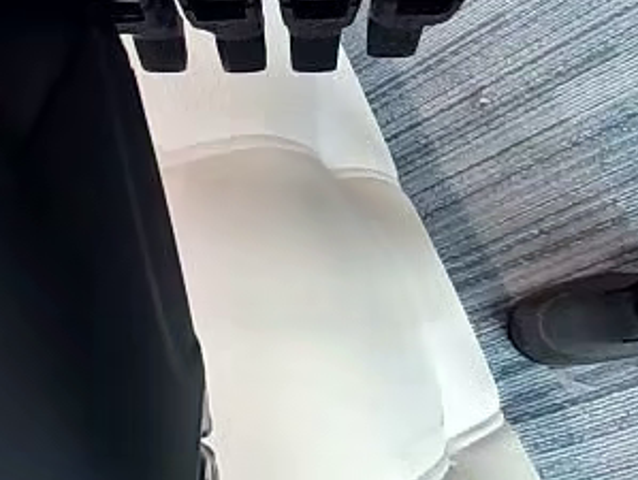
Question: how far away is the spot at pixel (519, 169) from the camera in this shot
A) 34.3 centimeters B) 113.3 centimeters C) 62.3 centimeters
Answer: C)

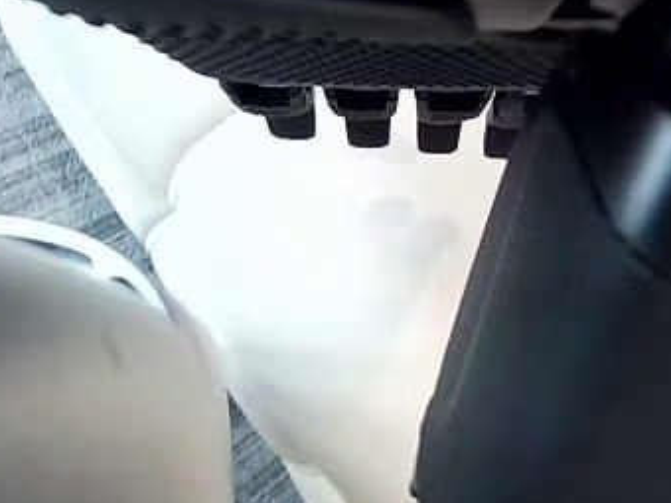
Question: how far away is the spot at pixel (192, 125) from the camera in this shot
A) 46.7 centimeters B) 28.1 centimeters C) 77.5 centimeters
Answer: B)

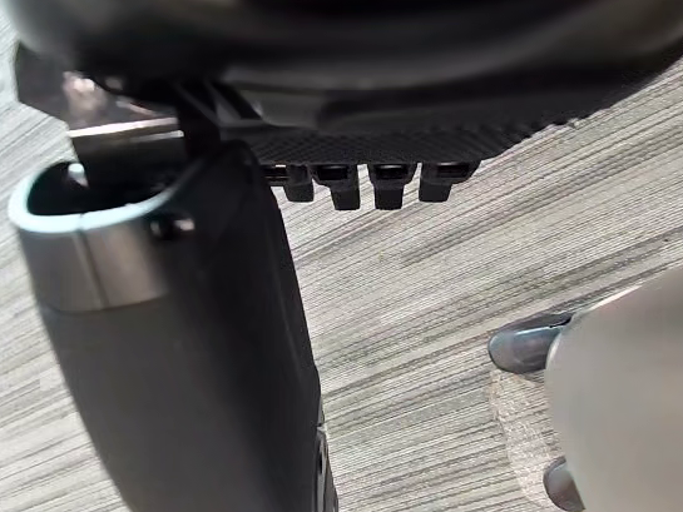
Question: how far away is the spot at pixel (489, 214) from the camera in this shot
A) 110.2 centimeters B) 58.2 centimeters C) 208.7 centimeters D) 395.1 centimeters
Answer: B)

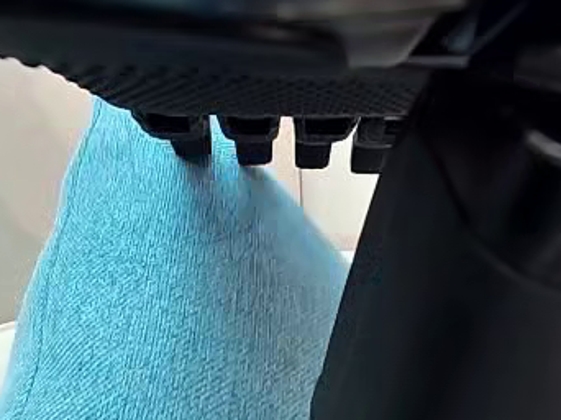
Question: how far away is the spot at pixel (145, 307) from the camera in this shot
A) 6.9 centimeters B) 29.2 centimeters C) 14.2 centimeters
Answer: C)

